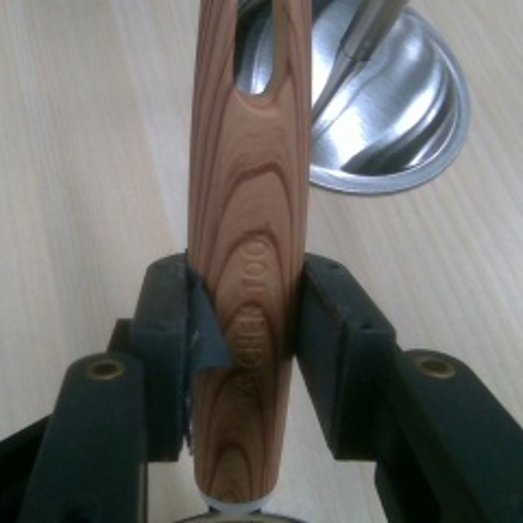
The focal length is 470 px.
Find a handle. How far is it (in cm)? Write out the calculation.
Location: (251, 219)
Edge pixels: (189, 249), (304, 252)
Apparent span = sqrt((304 - 189)^2 + (252 - 249)^2) = 115 px
Real span ≈ 2.2 cm
Depth = focal length * real span / apparent span = 470 * 2.2 / 115 = 9.0 cm
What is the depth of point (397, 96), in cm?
24.8
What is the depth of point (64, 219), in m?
0.21
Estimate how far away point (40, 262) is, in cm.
19.8
